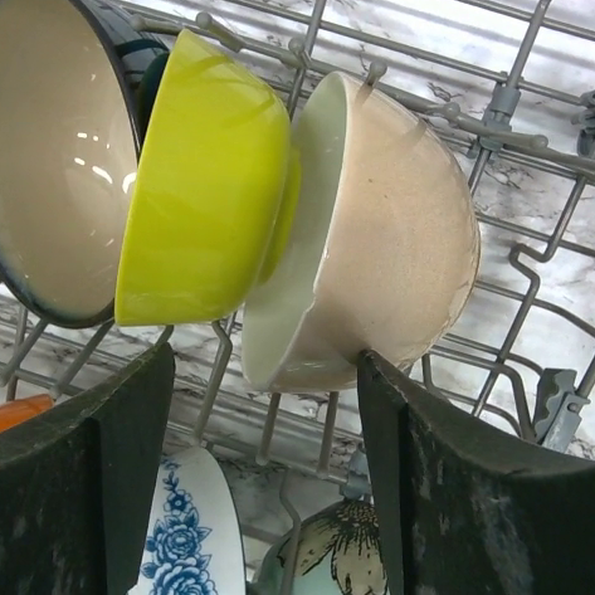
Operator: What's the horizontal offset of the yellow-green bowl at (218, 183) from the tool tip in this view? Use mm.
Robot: 13 millimeters left
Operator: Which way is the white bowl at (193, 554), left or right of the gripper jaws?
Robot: Left
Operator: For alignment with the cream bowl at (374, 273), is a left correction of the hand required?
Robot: No
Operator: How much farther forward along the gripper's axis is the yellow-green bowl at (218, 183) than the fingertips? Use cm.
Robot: 4.2 centimeters
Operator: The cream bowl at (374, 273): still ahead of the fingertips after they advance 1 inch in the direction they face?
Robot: No
